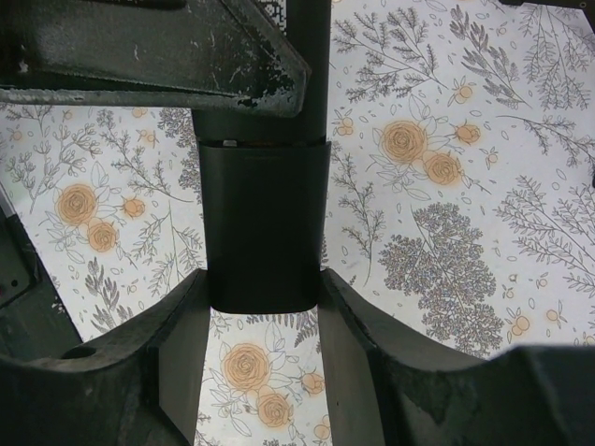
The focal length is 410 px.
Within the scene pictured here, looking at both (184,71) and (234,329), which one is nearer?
(184,71)

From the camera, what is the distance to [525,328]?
0.338m

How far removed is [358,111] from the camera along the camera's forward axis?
14.49 inches

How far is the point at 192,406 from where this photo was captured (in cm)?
10.9

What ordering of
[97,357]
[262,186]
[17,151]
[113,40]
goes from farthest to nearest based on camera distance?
[17,151] > [262,186] > [113,40] > [97,357]

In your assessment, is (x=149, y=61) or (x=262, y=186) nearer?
(x=149, y=61)

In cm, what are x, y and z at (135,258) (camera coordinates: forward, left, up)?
(35.1, 14.6, -3.2)

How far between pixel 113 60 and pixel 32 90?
0.064ft

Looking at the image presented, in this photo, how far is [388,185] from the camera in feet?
1.173

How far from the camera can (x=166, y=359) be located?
81 millimetres

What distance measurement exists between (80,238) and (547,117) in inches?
16.80

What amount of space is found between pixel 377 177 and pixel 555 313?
0.179 meters

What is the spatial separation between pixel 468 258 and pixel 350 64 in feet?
0.655

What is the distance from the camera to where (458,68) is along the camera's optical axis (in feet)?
1.223

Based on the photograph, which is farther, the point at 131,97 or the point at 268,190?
the point at 268,190

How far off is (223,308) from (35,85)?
0.086m

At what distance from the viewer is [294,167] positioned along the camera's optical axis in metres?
0.122

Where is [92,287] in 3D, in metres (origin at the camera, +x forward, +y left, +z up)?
(0.348, 0.185, -0.058)

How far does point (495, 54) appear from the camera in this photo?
1.226 ft

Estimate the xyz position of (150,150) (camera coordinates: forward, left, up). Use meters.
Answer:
(0.367, 0.137, 0.068)

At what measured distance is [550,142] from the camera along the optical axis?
1.183 ft

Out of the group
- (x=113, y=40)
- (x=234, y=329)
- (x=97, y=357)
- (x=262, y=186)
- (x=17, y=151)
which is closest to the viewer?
(x=97, y=357)

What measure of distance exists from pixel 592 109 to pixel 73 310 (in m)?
0.485
